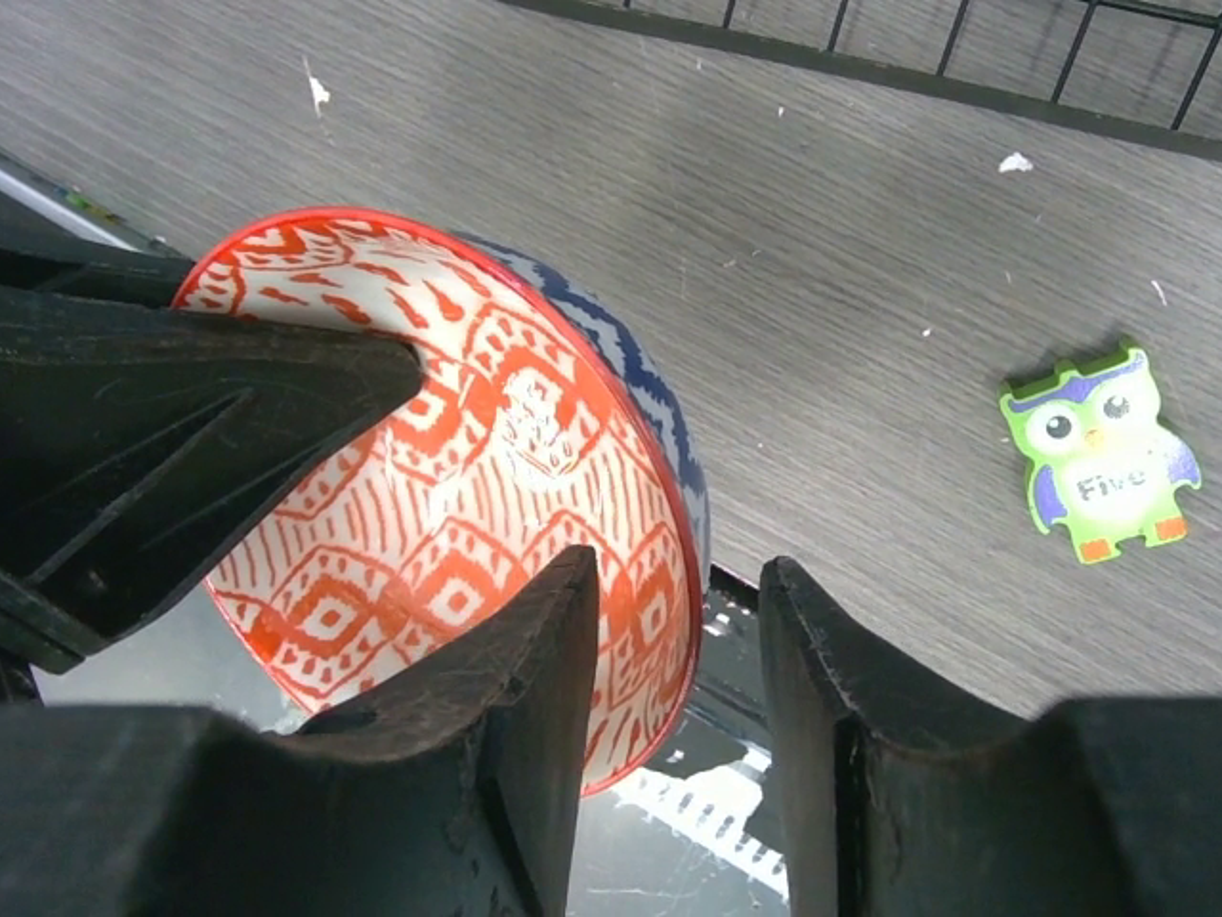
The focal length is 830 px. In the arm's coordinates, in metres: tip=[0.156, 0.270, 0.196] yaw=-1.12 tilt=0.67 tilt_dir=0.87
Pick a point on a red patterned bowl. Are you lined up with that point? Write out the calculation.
Red patterned bowl: at (514, 469)
Spot straight below the gripper: (676, 569)
Gap right in the picture ≈ -0.049 m
Gap up in the picture ≈ 0.006 m
Picture right, in the arm's axes = (cos(yaw), sin(yaw)) = (cos(-1.12), sin(-1.12)) = (0.436, -0.900)
Picture up, in the arm's axes = (-sin(yaw), cos(yaw)) = (0.900, 0.436)
Move = gap right × picture right + gap up × picture up = -0.049 × (0.436, -0.900) + 0.006 × (0.900, 0.436) = (-0.016, 0.047) m
Target = tip + move = (0.156, 0.270) + (-0.016, 0.047) = (0.140, 0.317) m
Length of the move = √((-0.016)² + 0.047²) = 0.050 m
Lined up (within 0.02 m)? 0.050 ≥ 0.02, so no
